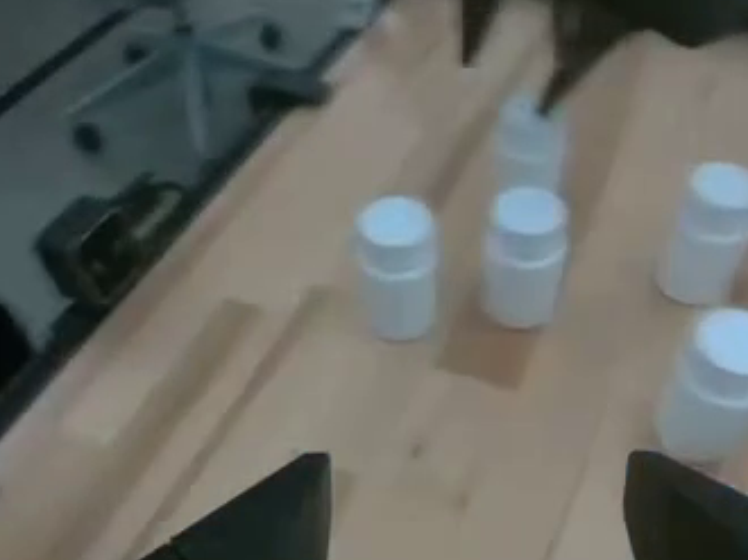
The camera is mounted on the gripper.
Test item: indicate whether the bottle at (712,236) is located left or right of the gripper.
right

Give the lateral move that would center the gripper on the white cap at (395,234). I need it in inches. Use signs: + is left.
0.7

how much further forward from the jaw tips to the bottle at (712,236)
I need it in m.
0.276

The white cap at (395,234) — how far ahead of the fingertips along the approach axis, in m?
0.254

